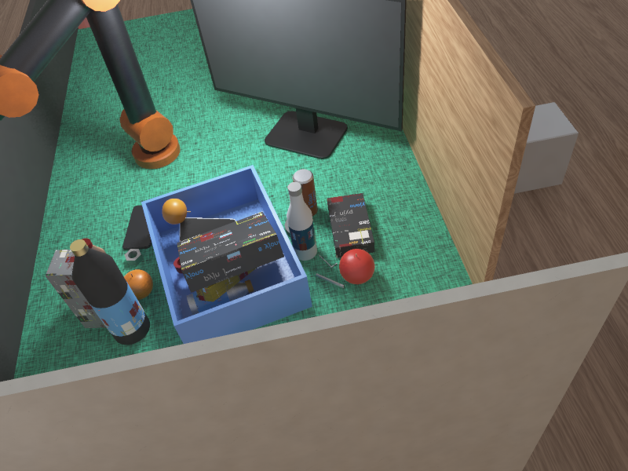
Between the spot at pixel (306, 295) and the monitor located at (309, 63), the lens is nearest to the spot at pixel (306, 295).
The range from the camera to the box located at (228, 251) is 4.0 ft.
Relative to the camera, the spot at pixel (392, 35) sits at a depth of 4.4 ft.
